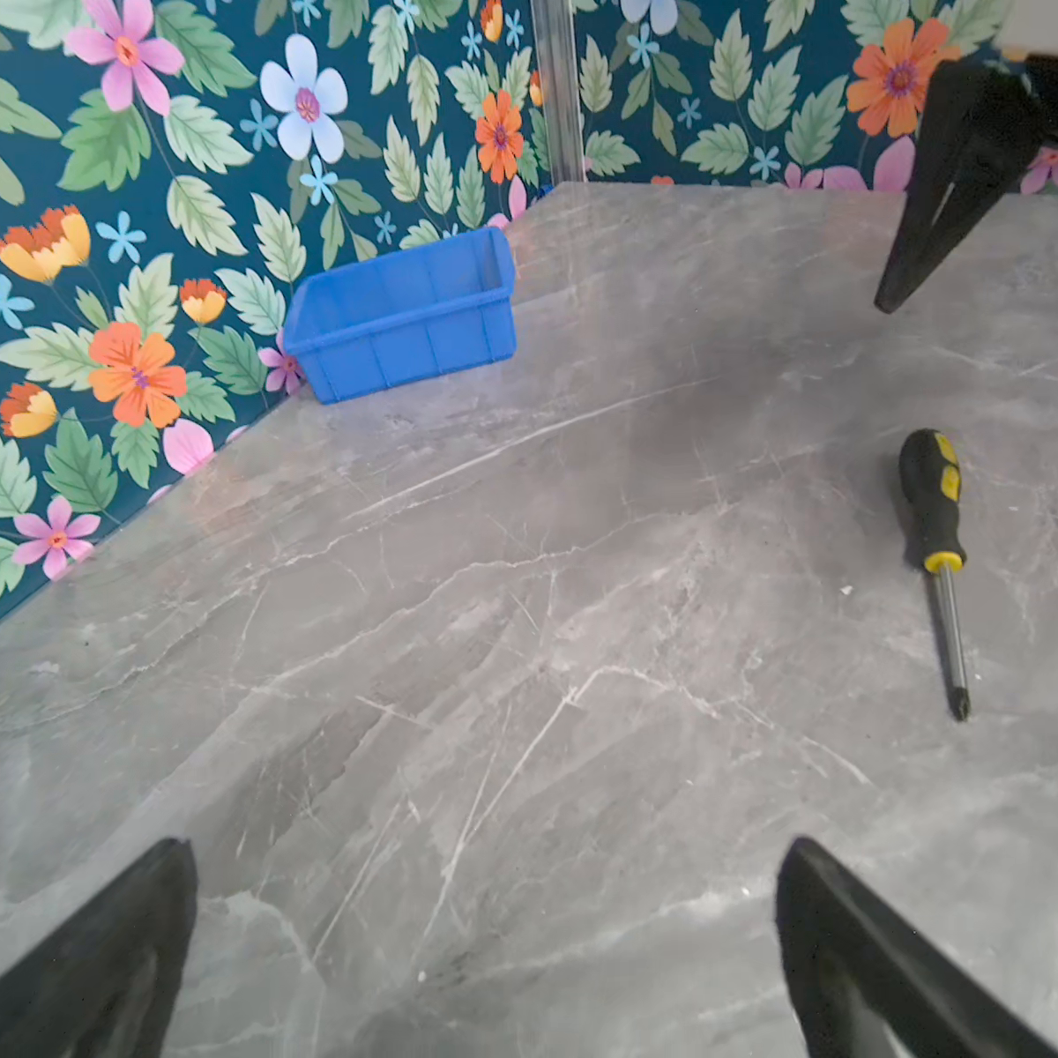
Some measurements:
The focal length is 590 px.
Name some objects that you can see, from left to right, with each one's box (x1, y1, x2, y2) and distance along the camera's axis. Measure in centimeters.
blue plastic bin: [283, 227, 517, 403], 48.4 cm
black yellow screwdriver: [899, 428, 970, 721], 31.1 cm

